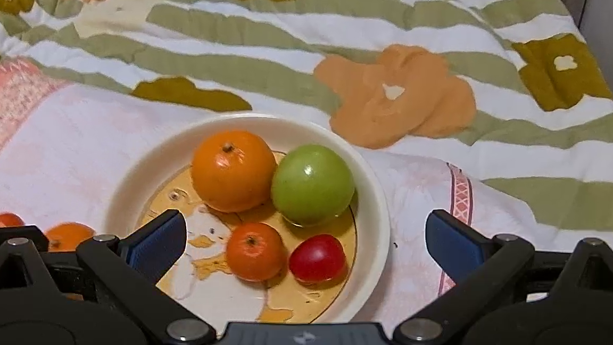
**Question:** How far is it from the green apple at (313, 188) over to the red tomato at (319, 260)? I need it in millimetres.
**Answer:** 46

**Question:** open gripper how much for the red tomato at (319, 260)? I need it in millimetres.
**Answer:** 36

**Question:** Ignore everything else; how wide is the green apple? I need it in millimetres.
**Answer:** 55

